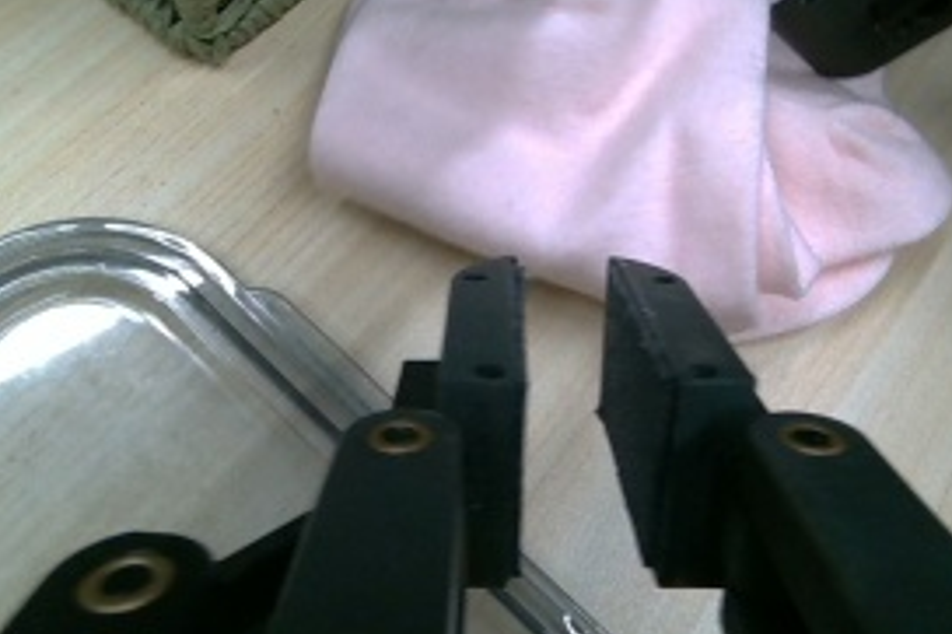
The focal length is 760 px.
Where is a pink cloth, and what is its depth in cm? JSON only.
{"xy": [568, 117], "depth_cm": 13.0}
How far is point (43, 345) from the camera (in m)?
0.126
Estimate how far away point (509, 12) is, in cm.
13.2
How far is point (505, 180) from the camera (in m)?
0.129
